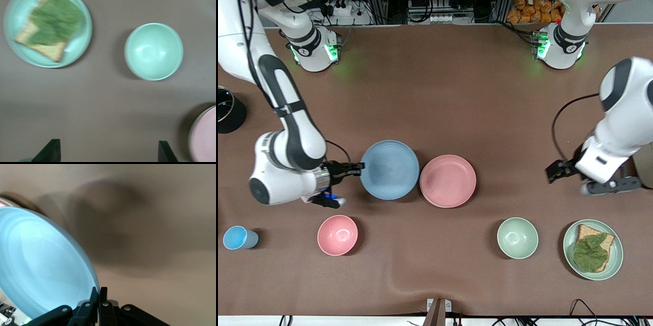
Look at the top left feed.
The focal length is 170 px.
1. how wide would u say the green bowl at (154, 51) is
Measure in millimeters. Digits only.
141
